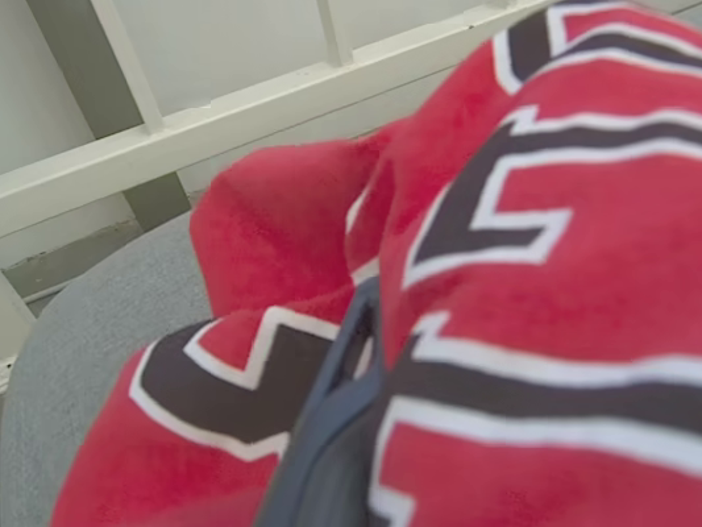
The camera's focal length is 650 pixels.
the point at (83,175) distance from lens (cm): 56
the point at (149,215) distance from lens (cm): 80
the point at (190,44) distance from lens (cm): 75
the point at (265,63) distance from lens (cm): 81
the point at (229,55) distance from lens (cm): 79
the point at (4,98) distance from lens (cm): 73
